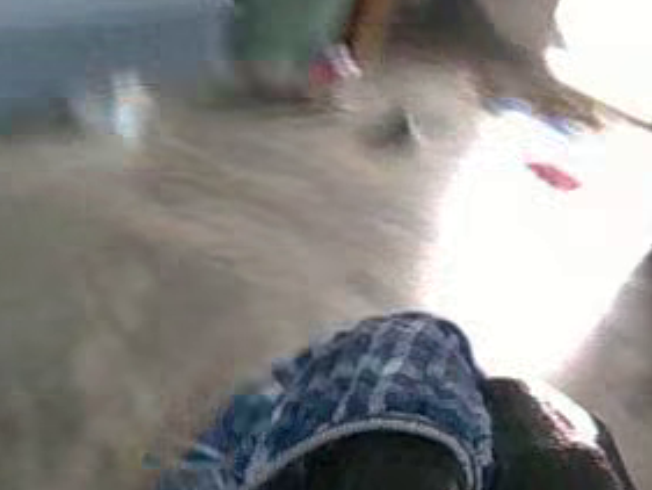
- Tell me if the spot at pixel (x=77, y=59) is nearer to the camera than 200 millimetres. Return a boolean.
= false
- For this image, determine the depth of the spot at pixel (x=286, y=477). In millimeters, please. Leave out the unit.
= 77
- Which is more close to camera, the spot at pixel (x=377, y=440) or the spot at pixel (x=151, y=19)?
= spot at pixel (x=377, y=440)
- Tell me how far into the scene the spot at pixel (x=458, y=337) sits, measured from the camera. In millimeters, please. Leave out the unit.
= 93
